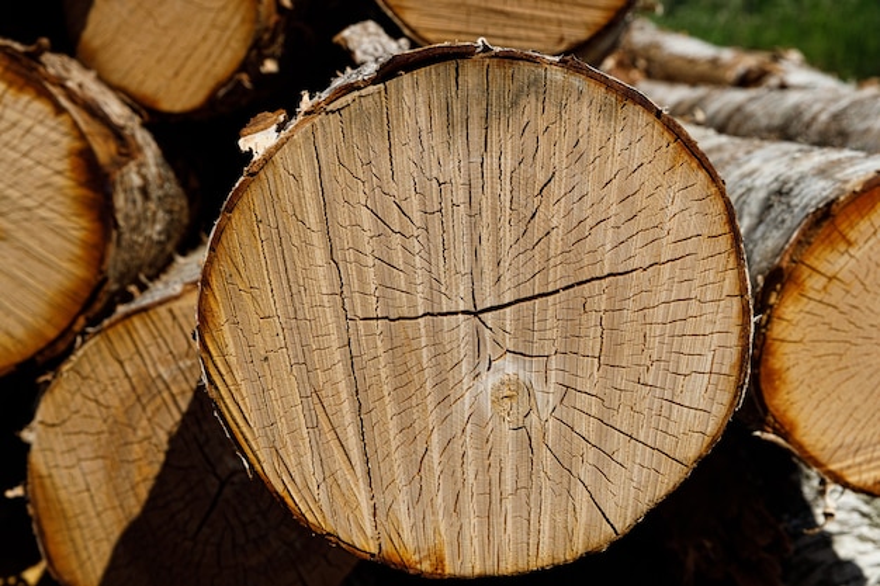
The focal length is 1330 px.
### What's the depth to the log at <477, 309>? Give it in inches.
approximately 27.0 inches

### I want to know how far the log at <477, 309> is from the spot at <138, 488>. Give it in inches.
approximately 13.4 inches

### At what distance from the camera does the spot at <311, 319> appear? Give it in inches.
approximately 26.7 inches

